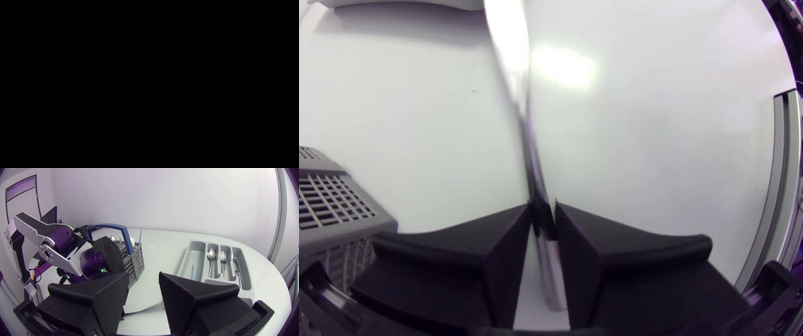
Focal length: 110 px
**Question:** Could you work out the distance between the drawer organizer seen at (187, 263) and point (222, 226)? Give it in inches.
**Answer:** 17.6

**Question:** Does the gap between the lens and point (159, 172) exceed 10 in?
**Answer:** Yes.

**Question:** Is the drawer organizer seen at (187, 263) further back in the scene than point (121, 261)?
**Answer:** Yes.

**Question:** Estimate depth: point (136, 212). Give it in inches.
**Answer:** 34.3

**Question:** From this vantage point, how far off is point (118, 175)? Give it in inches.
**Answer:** 30.0

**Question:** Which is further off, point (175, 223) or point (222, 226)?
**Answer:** point (175, 223)

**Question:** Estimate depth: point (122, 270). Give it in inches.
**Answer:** 7.0

